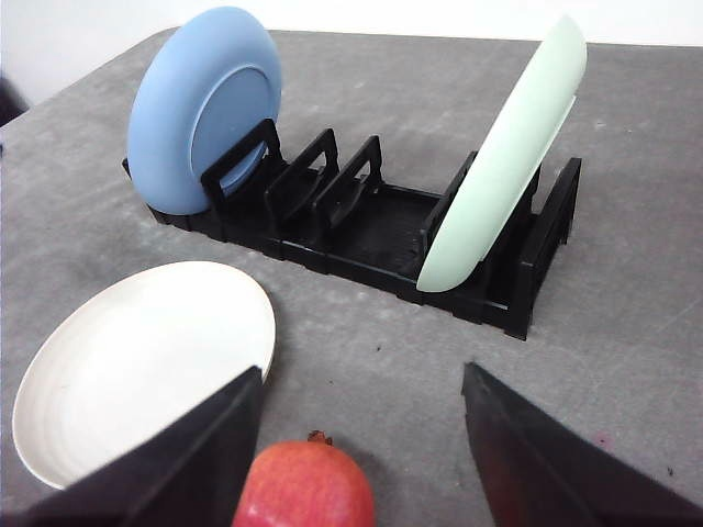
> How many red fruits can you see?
Just one.
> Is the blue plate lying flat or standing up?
It is standing up on its edge, leaning in the rack.
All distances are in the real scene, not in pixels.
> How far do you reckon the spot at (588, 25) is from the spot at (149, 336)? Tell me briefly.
Around 634 millimeters, point to point.
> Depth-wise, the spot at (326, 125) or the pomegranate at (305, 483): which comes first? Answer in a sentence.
The pomegranate at (305, 483) is nearer the lens.
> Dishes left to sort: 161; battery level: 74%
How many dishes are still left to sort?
161 dishes
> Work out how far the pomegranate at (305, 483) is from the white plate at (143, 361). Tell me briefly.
About 225 millimeters, straight-line.
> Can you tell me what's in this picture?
A black rack holding a blue plate and a pale green plate stands on a grey surface, with a white plate and a red fruit in front of it and dark gripper fingers at the bottom edge.
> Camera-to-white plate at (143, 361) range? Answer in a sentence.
That's 409 millimeters.
